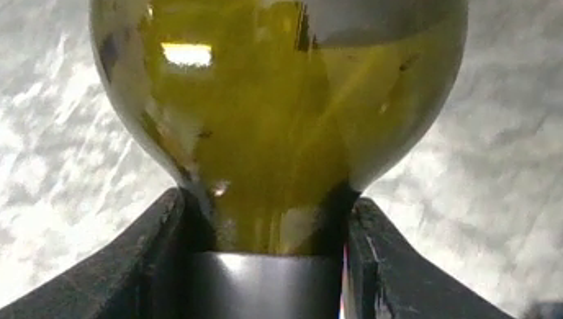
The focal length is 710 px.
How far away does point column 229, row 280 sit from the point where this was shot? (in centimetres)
11.9 cm
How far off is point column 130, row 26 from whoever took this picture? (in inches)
4.6 in
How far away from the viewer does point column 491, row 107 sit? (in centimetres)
20.5 cm
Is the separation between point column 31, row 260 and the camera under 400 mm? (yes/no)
Yes
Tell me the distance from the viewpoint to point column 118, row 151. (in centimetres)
27.7 cm
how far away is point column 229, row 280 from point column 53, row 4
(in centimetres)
21.4 cm
